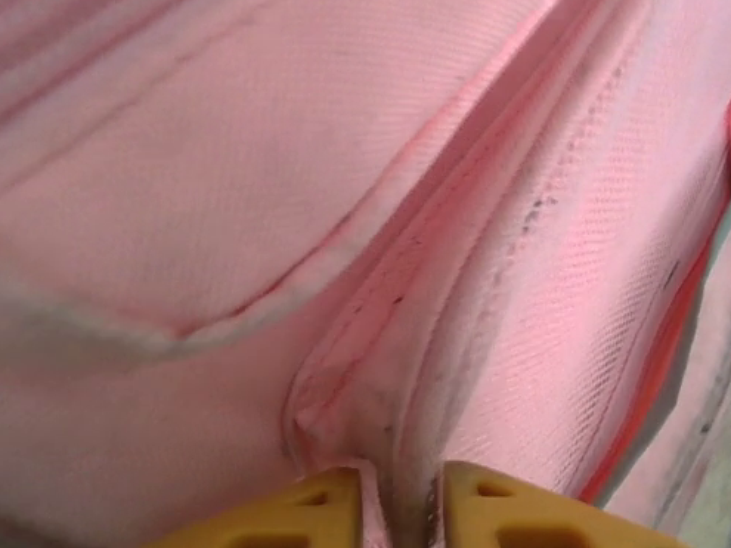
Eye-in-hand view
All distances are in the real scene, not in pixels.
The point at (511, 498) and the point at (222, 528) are 38 millimetres apart.
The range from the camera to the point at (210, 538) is 70 millimetres.
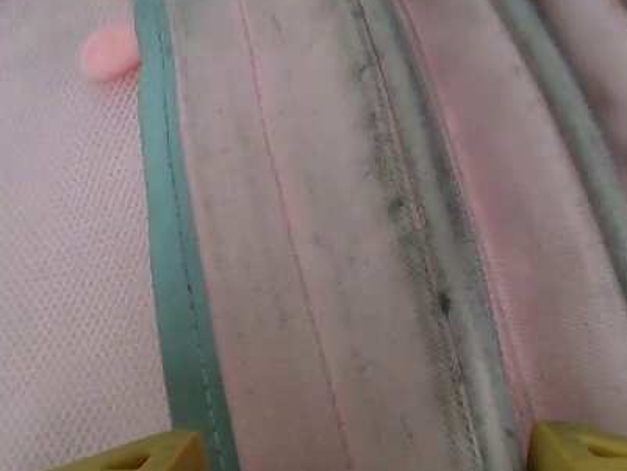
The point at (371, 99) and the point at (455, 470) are 62 millimetres apart.
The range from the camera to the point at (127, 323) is 119 millimetres.
